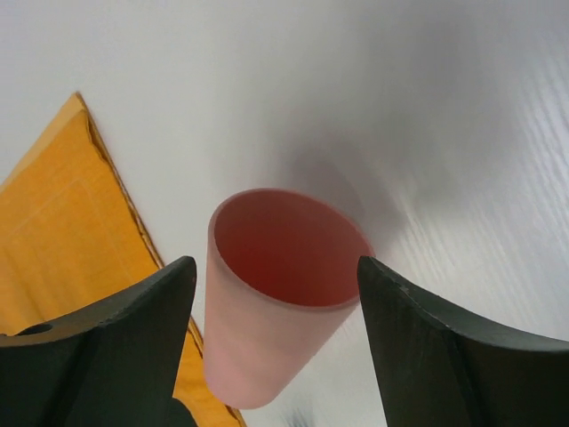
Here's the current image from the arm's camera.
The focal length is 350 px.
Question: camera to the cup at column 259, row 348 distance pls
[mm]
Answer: Roughly 150 millimetres from the viewpoint.

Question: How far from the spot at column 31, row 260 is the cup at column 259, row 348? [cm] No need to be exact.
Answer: Roughly 42 centimetres.

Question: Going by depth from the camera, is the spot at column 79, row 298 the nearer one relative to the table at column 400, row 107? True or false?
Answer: False

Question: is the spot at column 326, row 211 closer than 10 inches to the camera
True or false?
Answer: True

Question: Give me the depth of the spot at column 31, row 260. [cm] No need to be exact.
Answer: Roughly 43 centimetres from the viewpoint.

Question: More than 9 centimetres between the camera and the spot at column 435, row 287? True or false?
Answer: True

